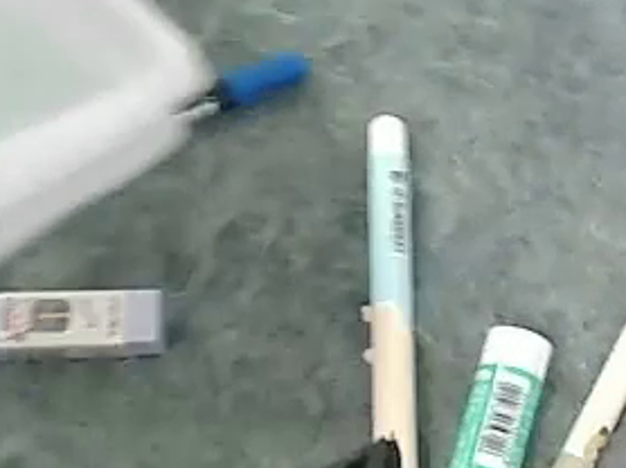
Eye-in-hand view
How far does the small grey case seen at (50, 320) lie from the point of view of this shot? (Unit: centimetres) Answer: Approx. 30.4 centimetres.
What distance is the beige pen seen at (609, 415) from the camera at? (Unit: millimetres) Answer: Approx. 289 millimetres.
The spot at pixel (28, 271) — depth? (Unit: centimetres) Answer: Approx. 32.1 centimetres.
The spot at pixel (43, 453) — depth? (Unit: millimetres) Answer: Approx. 298 millimetres.
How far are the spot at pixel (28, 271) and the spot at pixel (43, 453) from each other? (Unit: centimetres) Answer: Approx. 5.6 centimetres.
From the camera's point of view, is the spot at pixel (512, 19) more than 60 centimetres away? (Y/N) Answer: N.
